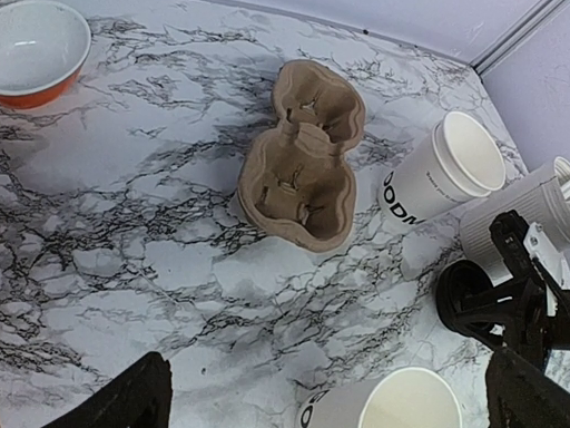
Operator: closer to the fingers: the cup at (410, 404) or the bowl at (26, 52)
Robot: the cup
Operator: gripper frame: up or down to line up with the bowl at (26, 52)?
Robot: up
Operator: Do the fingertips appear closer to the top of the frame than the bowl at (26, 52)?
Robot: no
